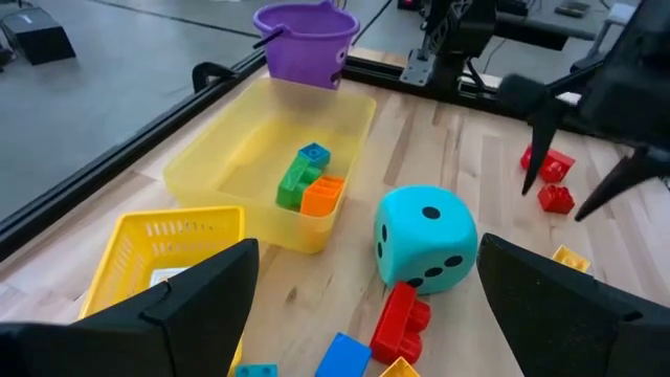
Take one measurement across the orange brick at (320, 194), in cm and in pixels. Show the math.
Physical size ≈ 3.4 cm
Opposite edges: (305, 191), (337, 199)
Size in pixels = √((337 − 305)² + (199 − 191)²) = 33 px
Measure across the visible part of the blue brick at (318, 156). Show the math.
Physical size ≈ 3.8 cm
Opposite edges: (307, 145), (326, 165)
Size in pixels = √((326 − 307)² + (165 − 145)²) = 28 px
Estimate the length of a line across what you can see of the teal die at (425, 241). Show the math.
Physical size ≈ 10.6 cm
Opposite edges: (425, 185), (425, 293)
Size in pixels = 293 − 185 = 108 px
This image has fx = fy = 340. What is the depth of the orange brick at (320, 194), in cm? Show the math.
Distance from the camera = focal length × physical size / size in pixels = 340 × 3.4 / 33 = 35.0 cm
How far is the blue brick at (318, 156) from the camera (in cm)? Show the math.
Distance from the camera = focal length × physical size / size in pixels = 340 × 3.8 / 28 = 46.1 cm
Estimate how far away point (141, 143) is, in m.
0.460
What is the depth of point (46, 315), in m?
0.297
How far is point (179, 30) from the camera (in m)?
3.303
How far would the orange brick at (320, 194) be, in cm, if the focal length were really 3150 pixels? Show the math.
Distance from the camera = focal length × physical size / size in pixels = 3150 × 3.4 / 33 = 324.5 cm
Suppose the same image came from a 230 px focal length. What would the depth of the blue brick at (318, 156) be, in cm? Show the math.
Distance from the camera = focal length × physical size / size in pixels = 230 × 3.8 / 28 = 31.2 cm
